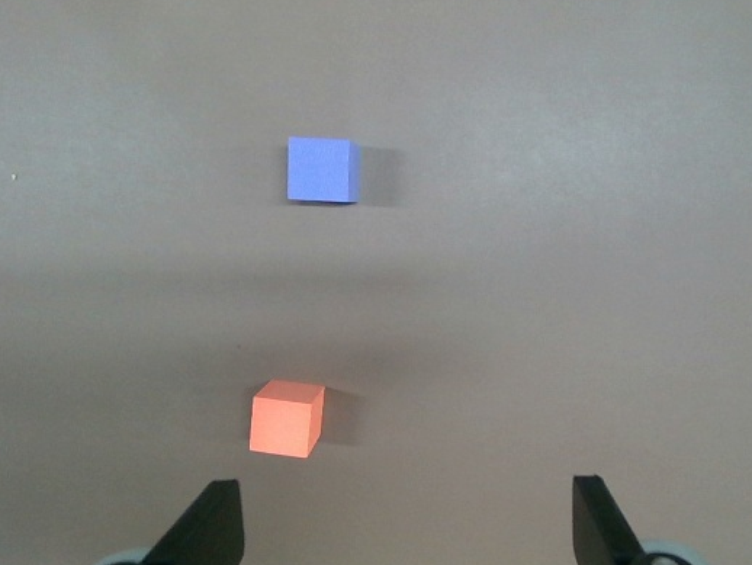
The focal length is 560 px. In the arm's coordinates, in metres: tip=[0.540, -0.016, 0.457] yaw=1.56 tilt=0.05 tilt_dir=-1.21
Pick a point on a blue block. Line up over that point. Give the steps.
Blue block: pixel (323, 175)
Spot straight below the gripper: (449, 281)
Error right in the picture: about -0.120 m
Error up in the picture: about 0.114 m
Picture right, in the arm's axes = (cos(yaw), sin(yaw)) = (cos(1.56), sin(1.56)) = (0.011, 1.000)
Picture up, in the arm's axes = (-sin(yaw), cos(yaw)) = (-1.000, 0.011)
Move = error right * picture right + error up * picture up = -0.120 * (0.011, 1.000) + 0.114 * (-1.000, 0.011) = (-0.115, -0.119) m
New position = tip + move = (0.540, -0.016) + (-0.115, -0.119) = (0.425, -0.135) m
Distance to move = sqrt((-0.115)^2 + (-0.119)^2) = 0.165 m
Already lined up (within 0.02 m)? 0.165 >= 0.02, so no
